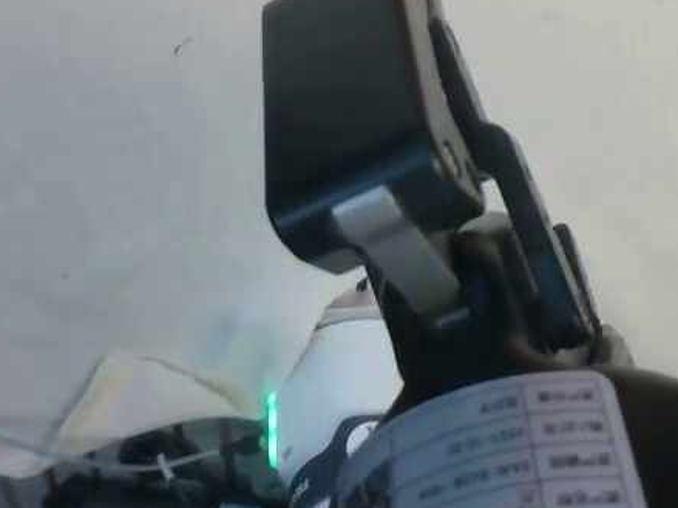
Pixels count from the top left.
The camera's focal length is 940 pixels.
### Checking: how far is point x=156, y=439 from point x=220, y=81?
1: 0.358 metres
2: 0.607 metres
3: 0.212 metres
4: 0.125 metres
1

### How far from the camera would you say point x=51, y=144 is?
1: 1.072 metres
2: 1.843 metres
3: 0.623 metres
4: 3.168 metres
3

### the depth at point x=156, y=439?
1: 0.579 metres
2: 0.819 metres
2

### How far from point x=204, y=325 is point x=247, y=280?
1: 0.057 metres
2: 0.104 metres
1

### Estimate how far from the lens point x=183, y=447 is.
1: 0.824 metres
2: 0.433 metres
1

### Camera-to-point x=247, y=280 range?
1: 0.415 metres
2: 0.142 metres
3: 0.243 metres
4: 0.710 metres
4

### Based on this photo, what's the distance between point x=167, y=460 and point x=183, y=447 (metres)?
0.018 metres.

